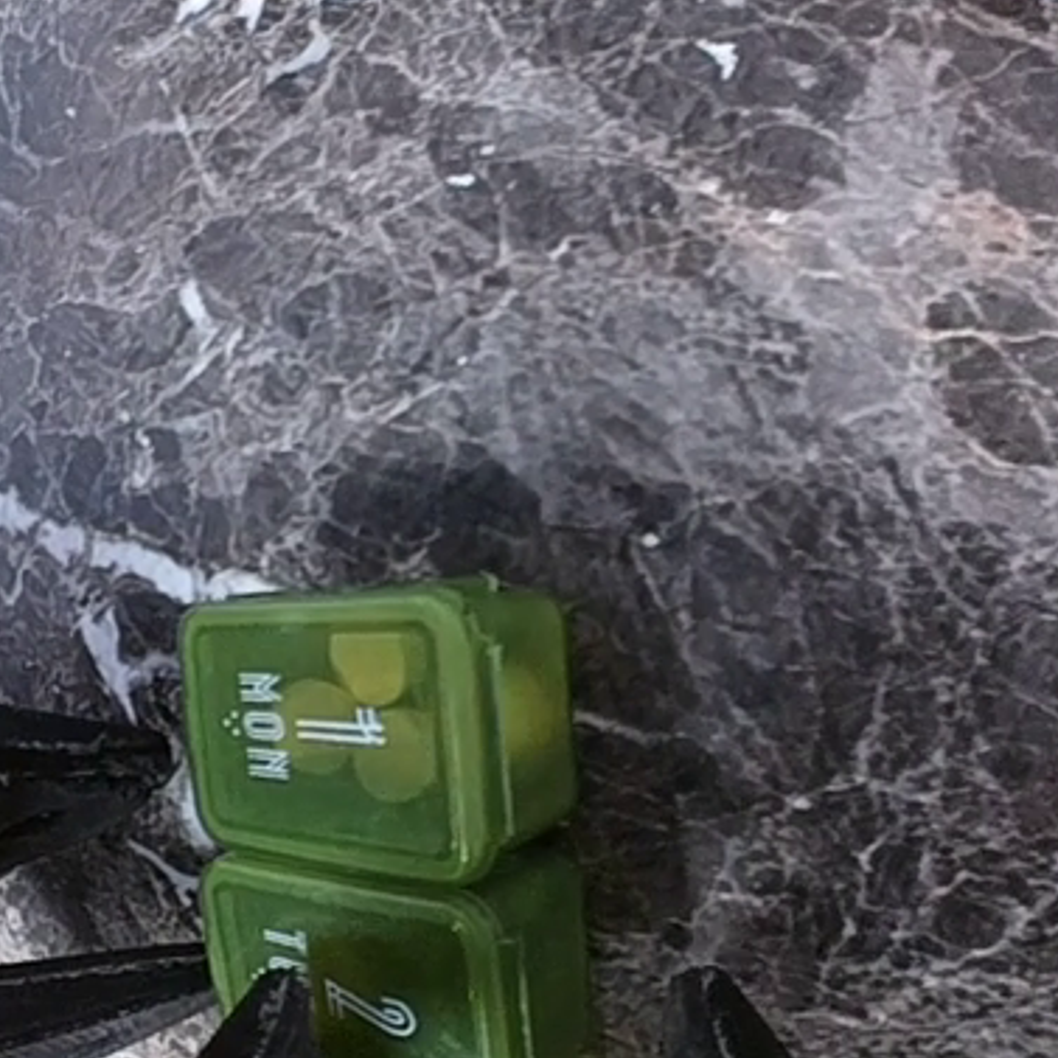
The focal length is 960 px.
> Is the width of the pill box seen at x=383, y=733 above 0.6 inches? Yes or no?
yes
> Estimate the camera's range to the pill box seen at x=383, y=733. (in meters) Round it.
0.09
